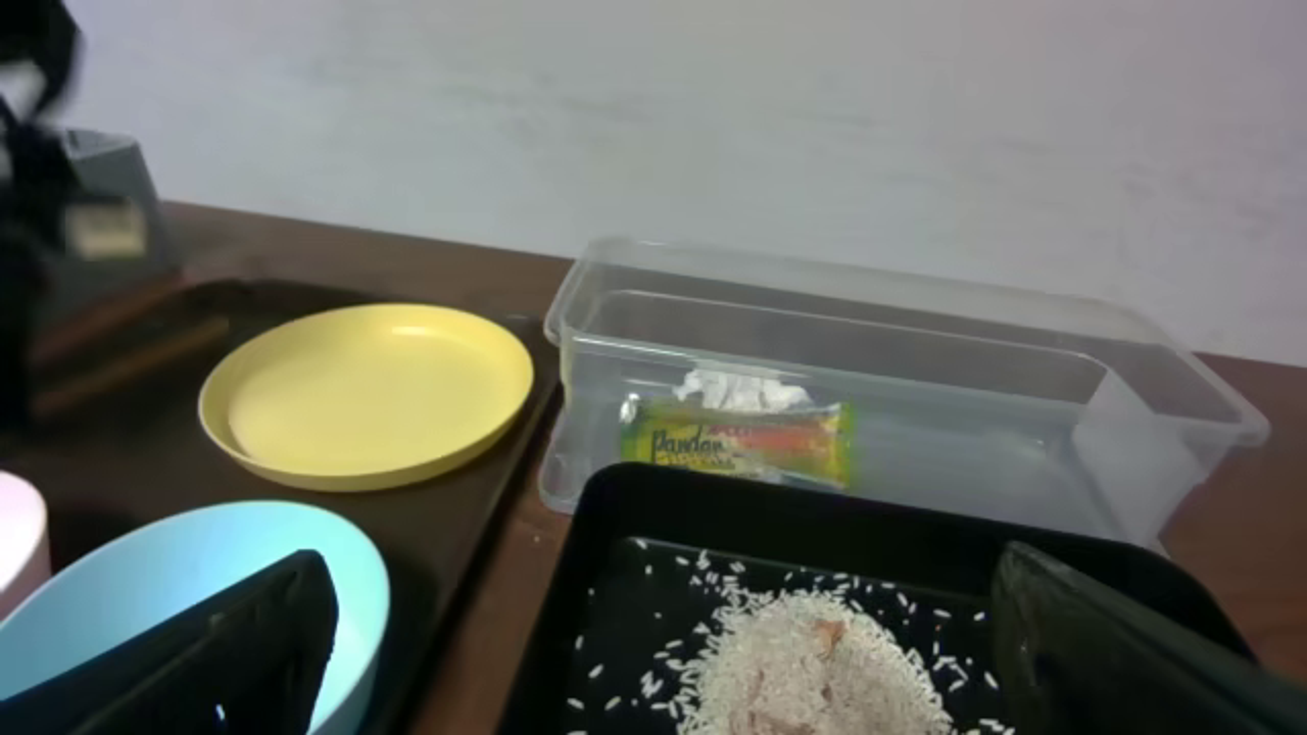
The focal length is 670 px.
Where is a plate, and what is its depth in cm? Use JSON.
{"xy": [364, 397], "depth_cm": 40.0}
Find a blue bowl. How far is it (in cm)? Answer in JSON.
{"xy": [178, 560], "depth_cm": 25.0}
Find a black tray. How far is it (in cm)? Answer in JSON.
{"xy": [805, 533], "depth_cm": 30.6}
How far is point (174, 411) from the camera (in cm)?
37.4
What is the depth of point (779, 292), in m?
0.394
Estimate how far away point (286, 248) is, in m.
0.595
